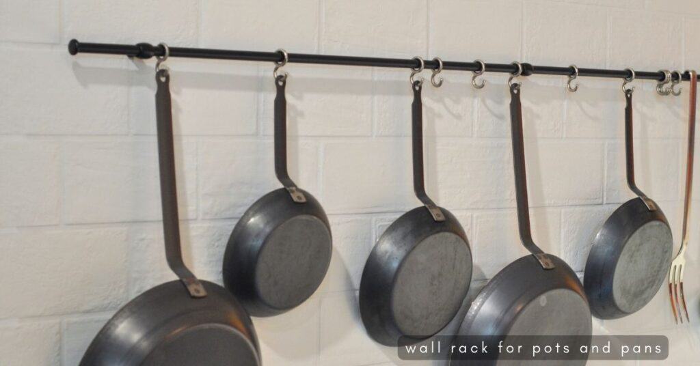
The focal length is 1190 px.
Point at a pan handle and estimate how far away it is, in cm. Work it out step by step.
Pixel: (170, 186)
Endpoints: (157, 71), (191, 296)
Span in the image = √((191 - 157)² + (296 - 71)²) = 228 px
Real span ≈ 28.3 cm
Depth = focal length · real span / span in the image = 1190 · 28.3 / 228 = 147.7 cm
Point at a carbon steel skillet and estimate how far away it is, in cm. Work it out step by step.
Pixel: (416, 264)
Endpoints: (406, 340), (420, 61)
Span in the image = √((420 - 406)² + (340 - 61)²) = 279 px
Real span ≈ 39.1 cm
Depth = focal length · real span / span in the image = 1190 · 39.1 / 279 = 166.8 cm
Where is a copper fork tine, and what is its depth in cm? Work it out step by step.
Pixel: (683, 294)
Endpoints: (681, 265), (688, 321)
Span in the image = √((688 - 681)² + (321 - 265)²) = 56 px
Real span ≈ 9.2 cm
Depth = focal length · real span / span in the image = 1190 · 9.2 / 56 = 195.5 cm
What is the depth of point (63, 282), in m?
1.48
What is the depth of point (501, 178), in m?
1.78
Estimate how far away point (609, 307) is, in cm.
183.6
